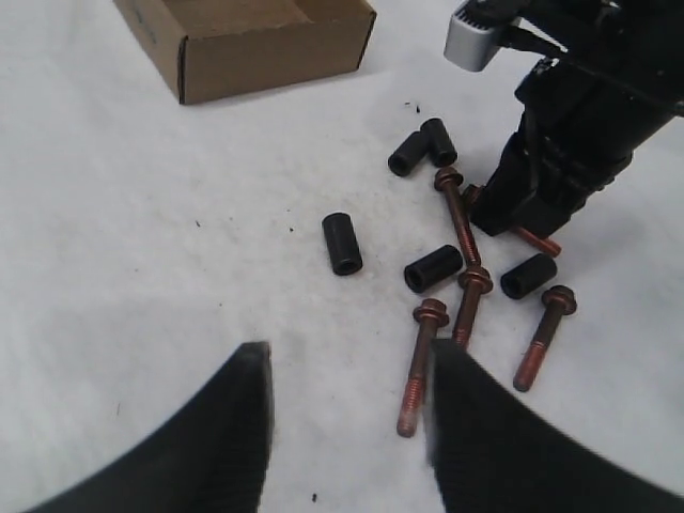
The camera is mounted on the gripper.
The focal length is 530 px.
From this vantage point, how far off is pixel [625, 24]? In this image, the depth of pixel [625, 24] is roughly 0.230 metres.
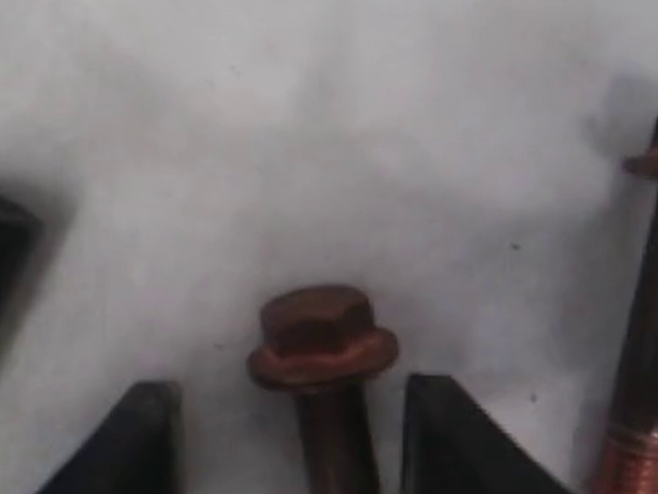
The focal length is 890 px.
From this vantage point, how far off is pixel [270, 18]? In this image, the depth of pixel [270, 18] is roughly 0.120 metres.
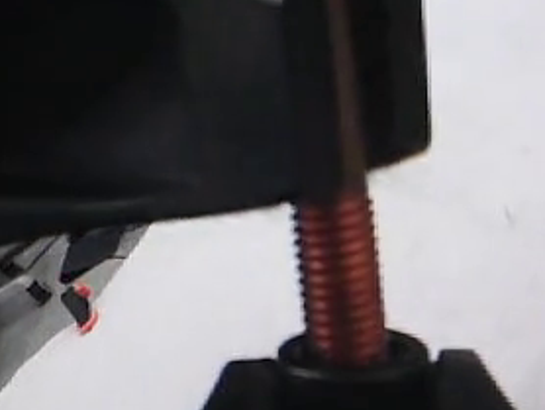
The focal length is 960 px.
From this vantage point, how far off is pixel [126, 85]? In this image, the depth of pixel [126, 85] is roughly 0.112 metres.
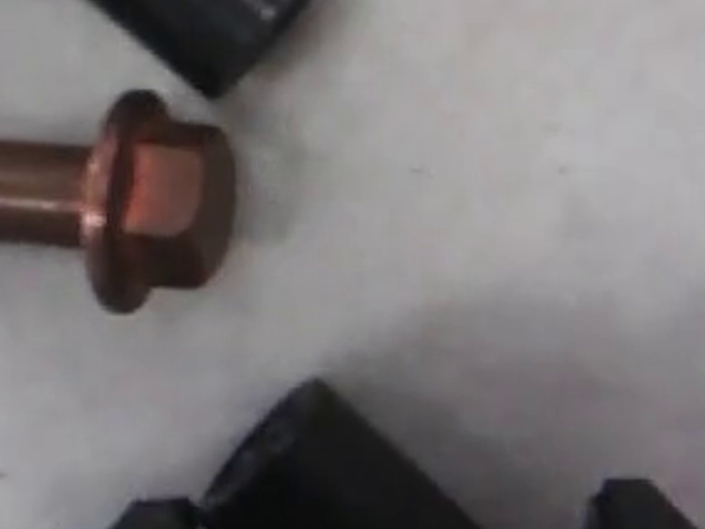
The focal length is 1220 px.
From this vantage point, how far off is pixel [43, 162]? In this image, the depth of pixel [43, 162] is roughly 0.114 metres.
